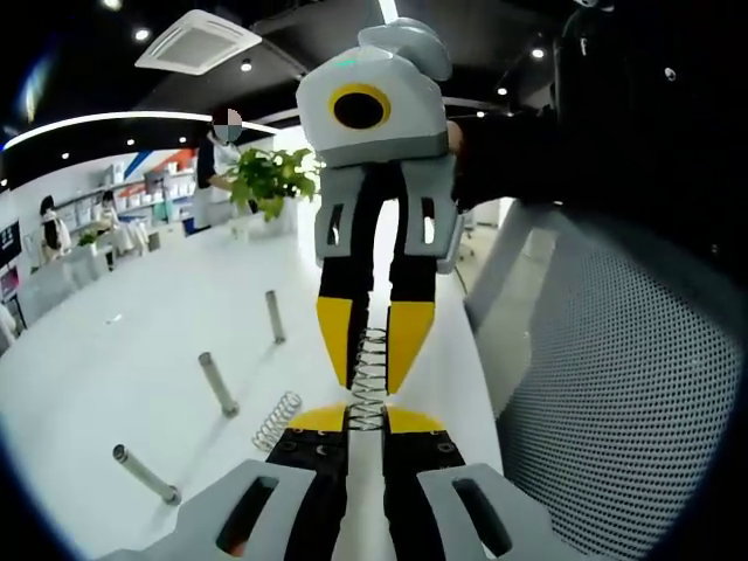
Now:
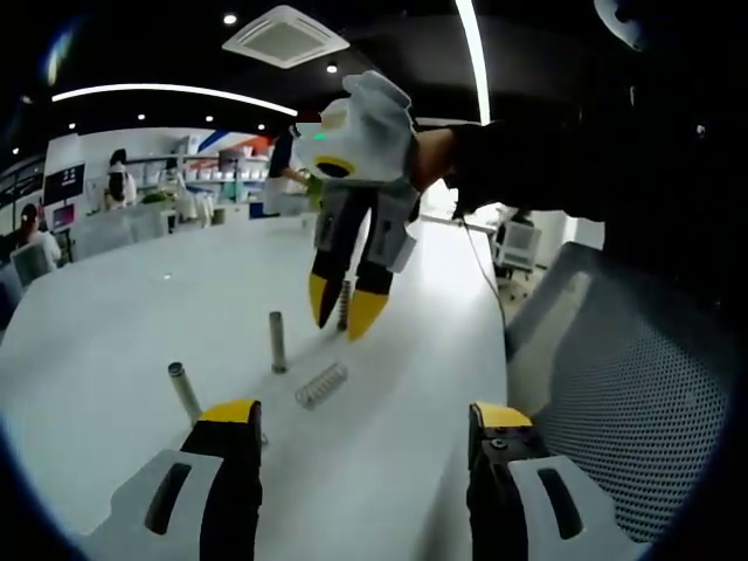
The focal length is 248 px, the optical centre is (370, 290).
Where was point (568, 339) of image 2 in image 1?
[541, 301]
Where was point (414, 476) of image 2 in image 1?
hidden
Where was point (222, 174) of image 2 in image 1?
[151, 197]
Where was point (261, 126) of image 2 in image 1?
[182, 139]
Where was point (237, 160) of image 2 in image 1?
[163, 179]
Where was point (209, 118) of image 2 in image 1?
[130, 142]
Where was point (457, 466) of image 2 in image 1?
hidden
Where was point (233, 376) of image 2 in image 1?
[186, 431]
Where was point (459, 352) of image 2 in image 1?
hidden
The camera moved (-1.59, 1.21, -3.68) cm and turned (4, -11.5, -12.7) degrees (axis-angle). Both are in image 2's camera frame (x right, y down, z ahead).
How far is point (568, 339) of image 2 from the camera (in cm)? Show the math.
In image 1: (541, 301)
Lens distortion: too large to triangulate
Depth by eye ~ 20.0 cm
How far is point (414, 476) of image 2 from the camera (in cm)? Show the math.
In image 1: hidden, so can't triangulate
Depth by eye ~ 12.9 cm
